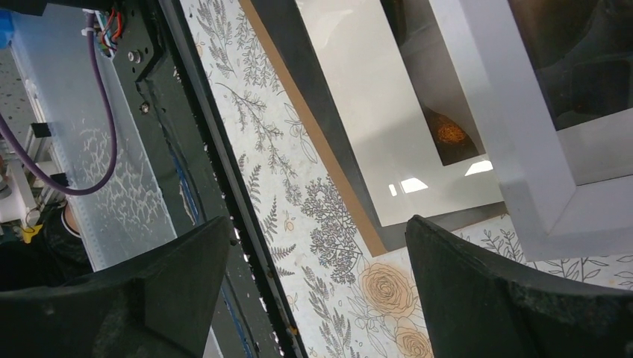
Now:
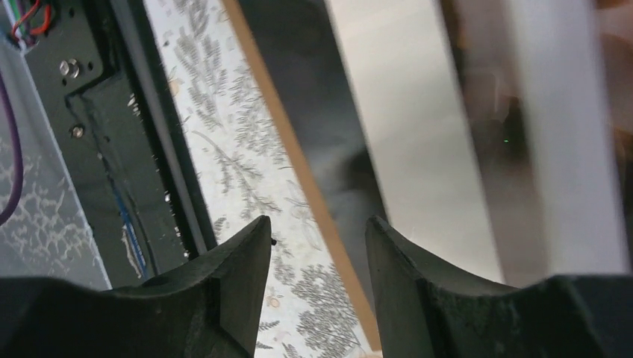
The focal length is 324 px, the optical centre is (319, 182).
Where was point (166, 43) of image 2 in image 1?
[191, 14]
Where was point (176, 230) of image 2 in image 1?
[214, 175]
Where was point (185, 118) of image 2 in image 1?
[209, 74]
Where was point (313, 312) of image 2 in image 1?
[320, 228]
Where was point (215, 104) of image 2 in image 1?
[227, 54]
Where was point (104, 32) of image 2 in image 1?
[153, 22]
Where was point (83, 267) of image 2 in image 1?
[160, 226]
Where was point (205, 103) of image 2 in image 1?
[220, 55]
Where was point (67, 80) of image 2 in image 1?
[135, 68]
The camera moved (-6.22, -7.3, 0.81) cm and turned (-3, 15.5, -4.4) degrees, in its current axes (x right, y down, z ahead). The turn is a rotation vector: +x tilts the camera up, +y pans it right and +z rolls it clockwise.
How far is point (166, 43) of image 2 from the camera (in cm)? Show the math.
Match in image 1: (191, 14)
Lens distortion: small
Corrected for the turn = (191, 14) rotated by (3, -15.5, 4.4) degrees = (86, -53)
Disparity in y = -53 − 43 = -96 px
Pixels from centre = -53 − 182 = -235 px
Depth = (focal length × move down − pixels from centre × move ahead) ÷ disparity = (324 × (-7.3) − (-235) × 0.81) ÷ (-96) = (-2365.2 − (-190.35)) ÷ (-96) = -2174.85 ÷ (-96) = 22.7 cm
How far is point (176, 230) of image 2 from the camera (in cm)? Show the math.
Match in image 1: (214, 175)
Lens distortion: small
Corrected for the turn = (214, 175) rotated by (3, -15.5, 4.4) degrees = (106, 143)
Disparity in y = 143 − 230 = -87 px
Pixels from centre = 143 − 182 = -39 px
Depth = (focal length × move down − pixels from centre × move ahead) ÷ disparity = (324 × (-7.3) − (-39) × 0.81) ÷ (-87) = (-2365.2 − (-31.59)) ÷ (-87) = -2333.61 ÷ (-87) = 26.8 cm
